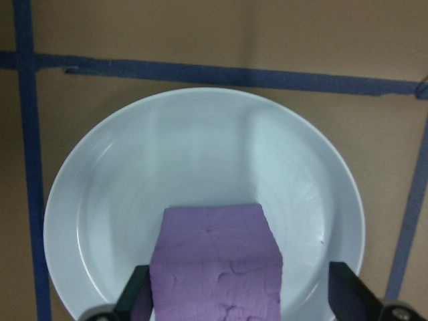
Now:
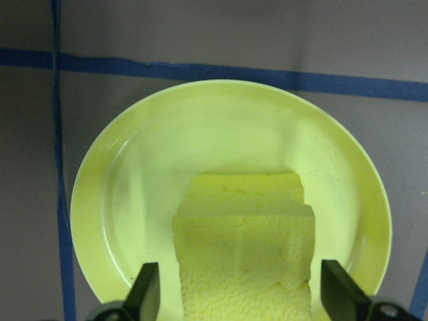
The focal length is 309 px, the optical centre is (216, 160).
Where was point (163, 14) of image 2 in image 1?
out of view
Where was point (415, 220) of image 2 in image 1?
out of view
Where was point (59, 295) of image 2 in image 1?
out of view
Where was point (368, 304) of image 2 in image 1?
on the gripper
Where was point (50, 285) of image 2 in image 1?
out of view
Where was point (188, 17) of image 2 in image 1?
out of view
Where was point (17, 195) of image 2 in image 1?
out of view
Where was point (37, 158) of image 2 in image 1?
out of view
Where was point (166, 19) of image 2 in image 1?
out of view
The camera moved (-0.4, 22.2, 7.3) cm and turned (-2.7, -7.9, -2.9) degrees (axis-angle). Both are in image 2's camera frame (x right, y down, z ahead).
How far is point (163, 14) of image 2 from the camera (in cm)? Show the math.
Same point in image 1: out of view, so can't triangulate
Depth by eye ≈ 18.0 cm
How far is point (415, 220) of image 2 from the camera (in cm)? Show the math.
Same point in image 1: out of view, so can't triangulate
Depth by eye ≈ 19.7 cm
